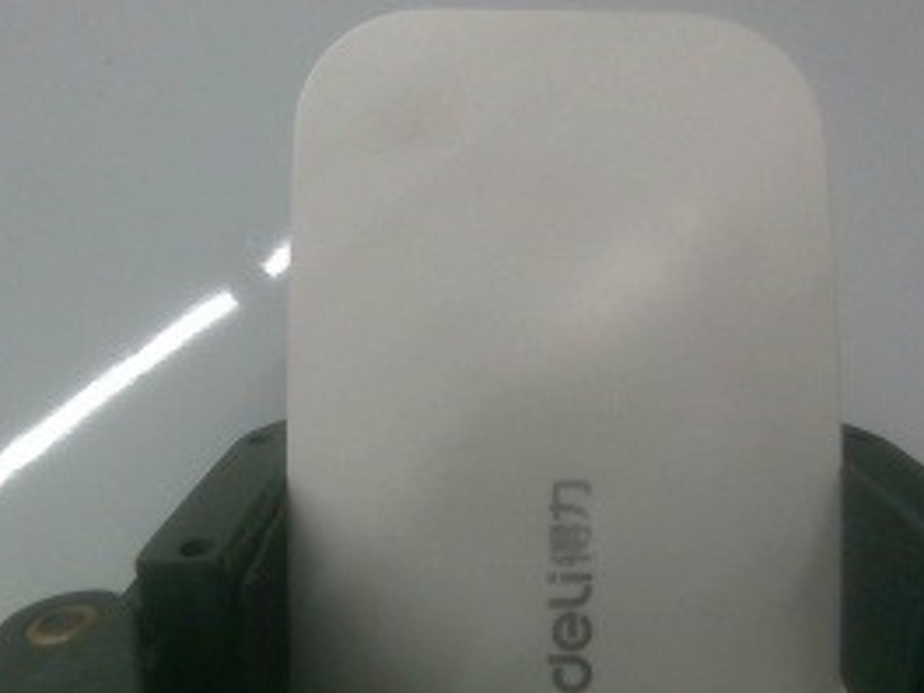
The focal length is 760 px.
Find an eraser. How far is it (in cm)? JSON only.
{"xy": [561, 435], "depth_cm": 8.4}
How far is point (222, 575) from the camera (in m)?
0.07
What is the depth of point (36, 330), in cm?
13.8
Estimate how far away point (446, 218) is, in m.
0.08
